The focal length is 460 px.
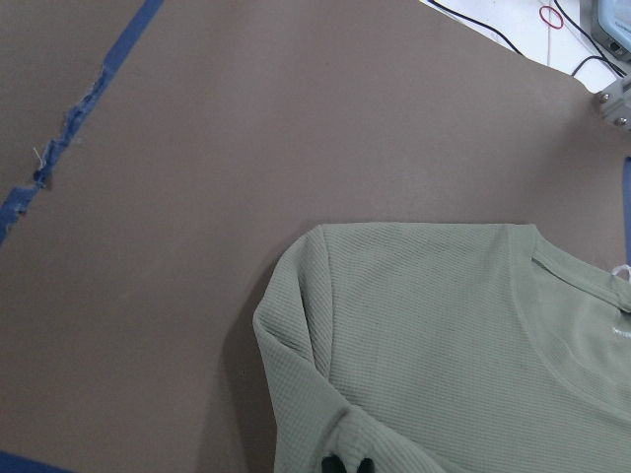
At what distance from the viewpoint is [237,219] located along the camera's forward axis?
26.1cm

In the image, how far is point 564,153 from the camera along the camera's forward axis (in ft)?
1.25

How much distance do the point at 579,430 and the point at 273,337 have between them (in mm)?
204

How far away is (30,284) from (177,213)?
0.254 feet

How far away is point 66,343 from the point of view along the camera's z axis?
20.9 cm

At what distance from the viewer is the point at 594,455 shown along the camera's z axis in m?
0.28

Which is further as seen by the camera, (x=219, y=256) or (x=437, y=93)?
(x=437, y=93)

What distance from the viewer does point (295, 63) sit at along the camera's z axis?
12.58 inches

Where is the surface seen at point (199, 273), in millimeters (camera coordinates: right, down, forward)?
(-61, 18, 242)

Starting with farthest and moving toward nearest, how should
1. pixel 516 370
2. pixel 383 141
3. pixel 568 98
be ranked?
pixel 568 98, pixel 383 141, pixel 516 370

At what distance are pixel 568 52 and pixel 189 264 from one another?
0.64 meters

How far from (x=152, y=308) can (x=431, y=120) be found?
238 millimetres

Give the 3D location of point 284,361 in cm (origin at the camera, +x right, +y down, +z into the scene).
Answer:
(-1.5, 5.7, 21.3)

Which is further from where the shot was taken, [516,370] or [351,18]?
[351,18]

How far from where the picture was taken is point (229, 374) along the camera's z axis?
22.8 cm

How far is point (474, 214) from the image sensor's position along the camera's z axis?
0.32 m

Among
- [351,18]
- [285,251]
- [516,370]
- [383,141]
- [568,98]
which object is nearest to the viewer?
[285,251]

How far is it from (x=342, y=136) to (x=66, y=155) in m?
0.17

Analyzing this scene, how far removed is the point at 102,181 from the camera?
24.3cm

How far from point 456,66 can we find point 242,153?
0.686 ft

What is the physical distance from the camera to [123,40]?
28.0 centimetres

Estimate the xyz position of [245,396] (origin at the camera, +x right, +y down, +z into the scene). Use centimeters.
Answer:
(-3.5, 7.8, 22.7)
